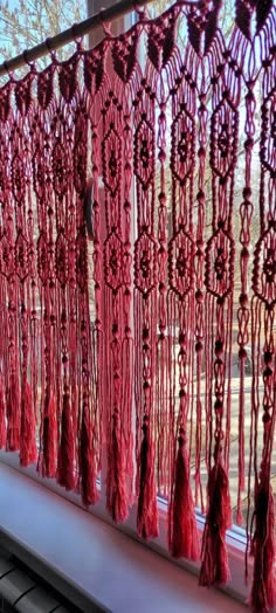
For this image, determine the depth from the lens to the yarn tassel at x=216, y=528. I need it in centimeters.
94.9 centimeters from the camera.
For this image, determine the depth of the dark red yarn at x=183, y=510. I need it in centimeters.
99.6 centimeters from the camera.
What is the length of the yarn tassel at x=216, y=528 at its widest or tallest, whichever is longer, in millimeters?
It measures roughly 150 millimeters.
